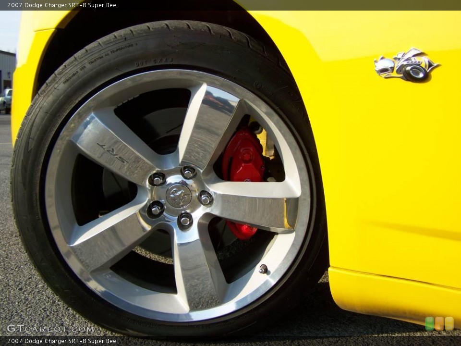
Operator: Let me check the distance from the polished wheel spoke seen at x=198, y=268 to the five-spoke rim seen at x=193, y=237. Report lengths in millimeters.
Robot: Approximately 68 mm.
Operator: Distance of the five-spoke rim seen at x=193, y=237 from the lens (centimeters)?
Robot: Roughly 143.7 cm from the viewpoint.
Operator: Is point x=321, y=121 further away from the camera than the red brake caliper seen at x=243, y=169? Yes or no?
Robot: No.
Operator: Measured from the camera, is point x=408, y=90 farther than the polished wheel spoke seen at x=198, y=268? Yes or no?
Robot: No.
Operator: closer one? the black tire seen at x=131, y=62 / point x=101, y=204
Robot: The black tire seen at x=131, y=62 is closer.
